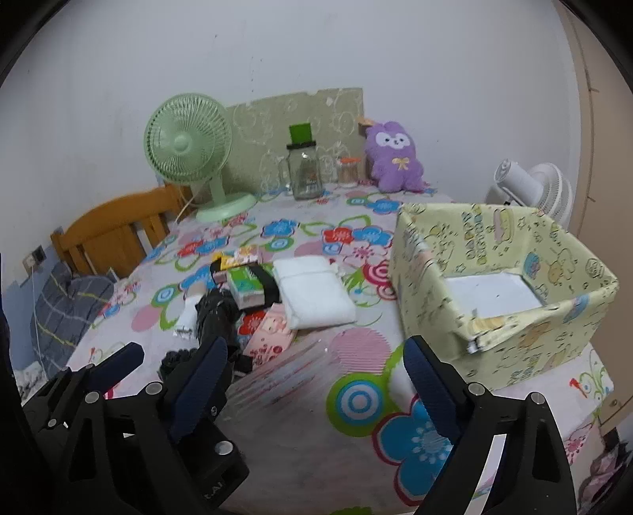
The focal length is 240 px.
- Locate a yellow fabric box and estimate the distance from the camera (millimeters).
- (510, 337), 94 millimetres
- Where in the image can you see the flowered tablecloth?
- (356, 400)
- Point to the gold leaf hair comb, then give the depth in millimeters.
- not visible
